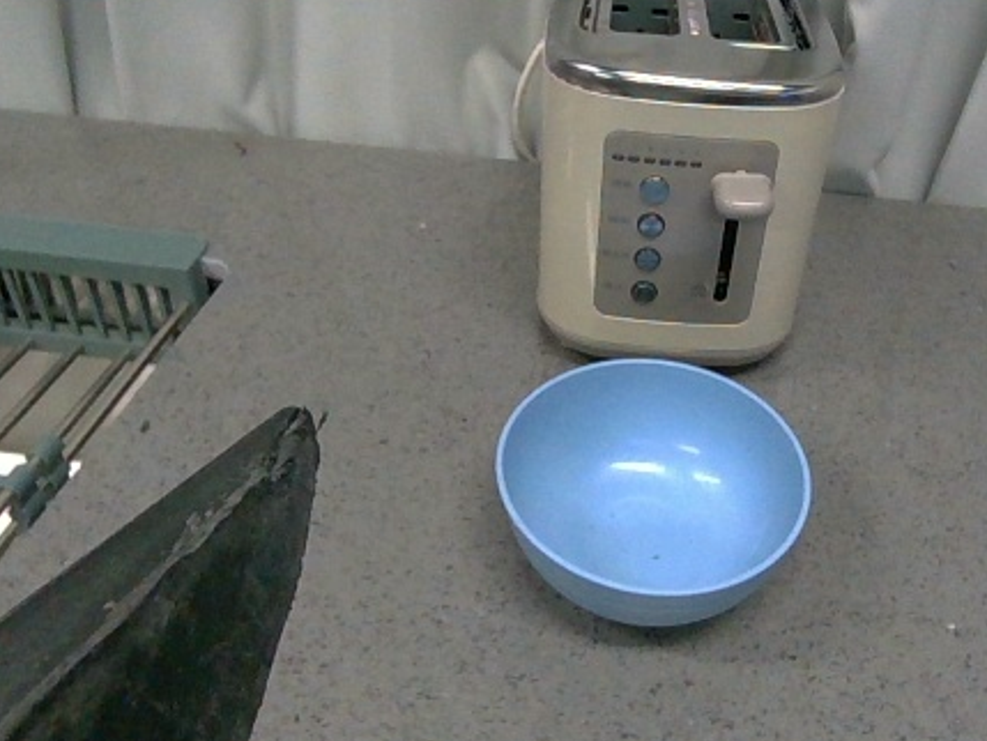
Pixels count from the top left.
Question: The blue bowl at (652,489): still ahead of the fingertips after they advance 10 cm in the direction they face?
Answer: yes

